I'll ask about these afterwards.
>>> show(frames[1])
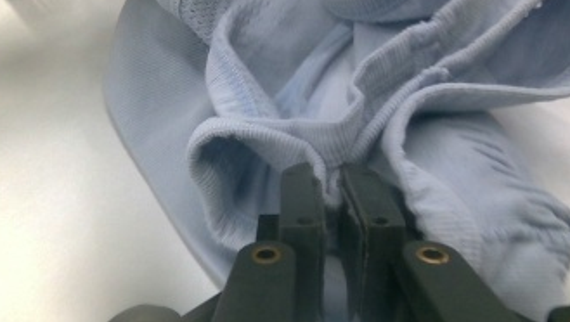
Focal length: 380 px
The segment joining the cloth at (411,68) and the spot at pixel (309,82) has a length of 4.3 cm.
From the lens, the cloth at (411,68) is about 11.6 cm away.
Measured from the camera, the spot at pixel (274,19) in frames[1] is 15.3 cm away.
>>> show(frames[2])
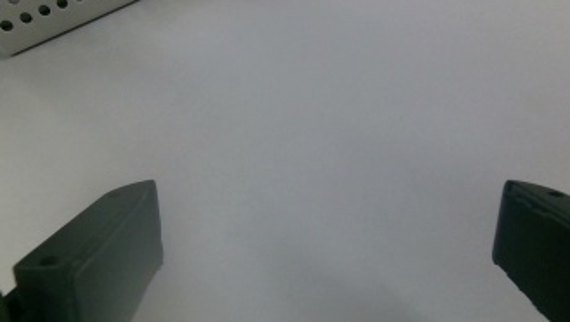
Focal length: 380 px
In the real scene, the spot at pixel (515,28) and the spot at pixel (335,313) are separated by 22.4 cm, point to point.
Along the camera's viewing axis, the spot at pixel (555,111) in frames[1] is 16.0 cm out.
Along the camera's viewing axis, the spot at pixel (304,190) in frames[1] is 8.9 cm out.
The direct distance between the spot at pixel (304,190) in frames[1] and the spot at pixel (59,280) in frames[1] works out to 11.0 cm.
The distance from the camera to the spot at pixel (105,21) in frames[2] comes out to 33.6 cm.
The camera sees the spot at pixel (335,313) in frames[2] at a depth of 13.8 cm.
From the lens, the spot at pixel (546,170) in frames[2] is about 16.8 cm away.
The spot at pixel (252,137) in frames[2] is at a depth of 20.9 cm.
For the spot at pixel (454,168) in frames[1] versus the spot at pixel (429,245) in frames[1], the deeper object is the spot at pixel (454,168) in frames[1].
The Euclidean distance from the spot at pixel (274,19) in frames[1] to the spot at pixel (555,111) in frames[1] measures 12.6 cm.
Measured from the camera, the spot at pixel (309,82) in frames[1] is 14.8 cm away.
